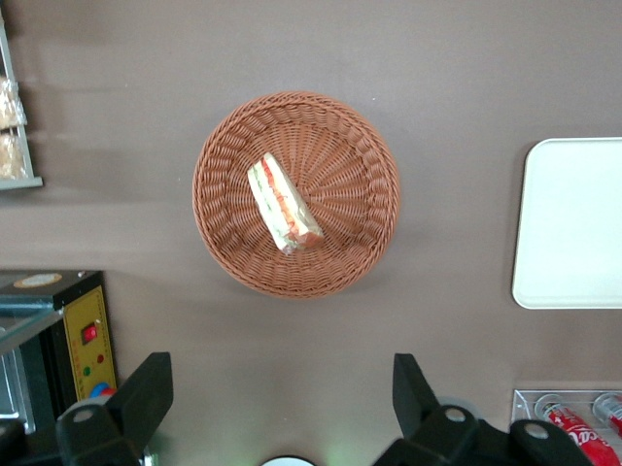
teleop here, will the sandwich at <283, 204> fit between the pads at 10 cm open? Yes.
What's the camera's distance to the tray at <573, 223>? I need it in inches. 22.7 in.
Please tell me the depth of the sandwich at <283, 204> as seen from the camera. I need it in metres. 0.489 m.
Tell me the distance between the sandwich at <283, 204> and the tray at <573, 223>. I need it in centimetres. 45.0 cm.
